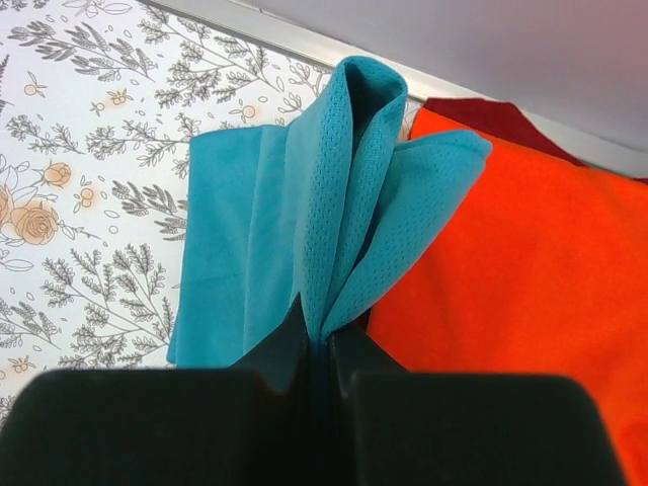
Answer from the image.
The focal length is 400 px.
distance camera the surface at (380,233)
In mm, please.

That's 103 mm.

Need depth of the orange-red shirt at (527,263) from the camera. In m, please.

0.241 m, roughly.

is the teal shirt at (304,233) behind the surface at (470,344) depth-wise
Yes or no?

No.

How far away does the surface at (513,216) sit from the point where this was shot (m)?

Estimated at 0.243 m.

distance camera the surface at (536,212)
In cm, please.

Estimated at 24.5 cm.

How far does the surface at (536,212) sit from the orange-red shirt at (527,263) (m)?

approx 0.033 m

